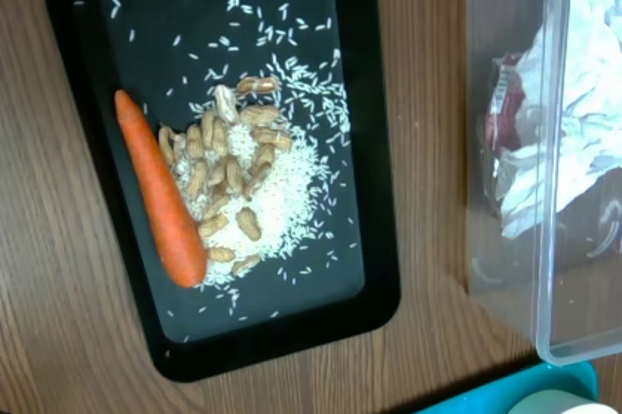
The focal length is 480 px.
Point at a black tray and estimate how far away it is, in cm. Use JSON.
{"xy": [368, 177], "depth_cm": 35.7}
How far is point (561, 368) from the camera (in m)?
0.466
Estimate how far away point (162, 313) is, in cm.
36.4
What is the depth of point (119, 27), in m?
0.294
